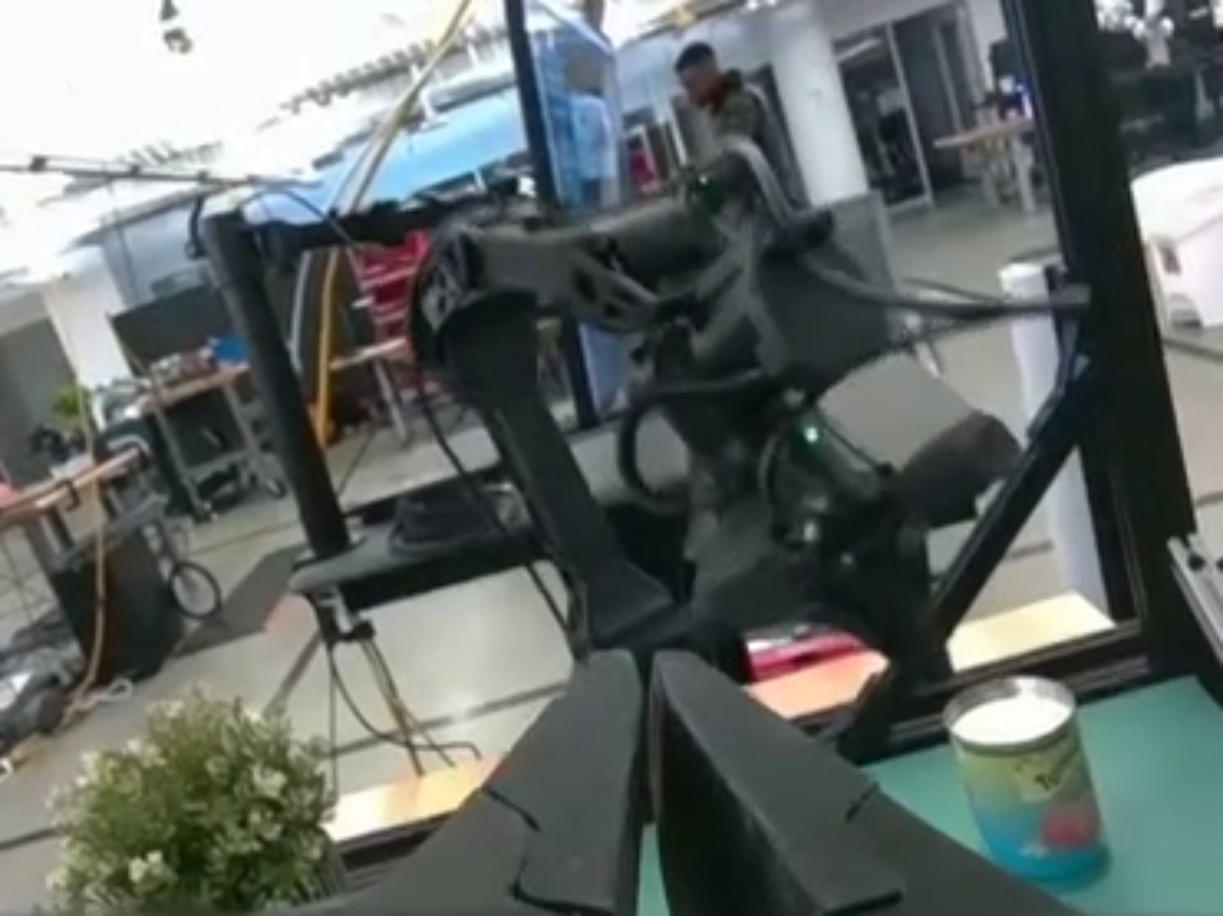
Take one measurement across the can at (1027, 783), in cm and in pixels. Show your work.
Physical size ≈ 6.1 cm
Edges: (972, 796), (1087, 770)
Size in pixels = sqrt((1087 - 972)^2 + (796 - 770)^2) = 118 px
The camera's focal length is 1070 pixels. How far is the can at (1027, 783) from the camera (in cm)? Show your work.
Distance from the camera = focal length * physical size / size in pixels = 1070 * 6.1 / 118 = 55.3 cm
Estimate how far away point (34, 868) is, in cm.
311.5
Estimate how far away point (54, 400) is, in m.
5.01
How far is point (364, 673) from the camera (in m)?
1.50
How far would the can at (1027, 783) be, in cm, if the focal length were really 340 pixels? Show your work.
Distance from the camera = focal length * physical size / size in pixels = 340 * 6.1 / 118 = 17.6 cm
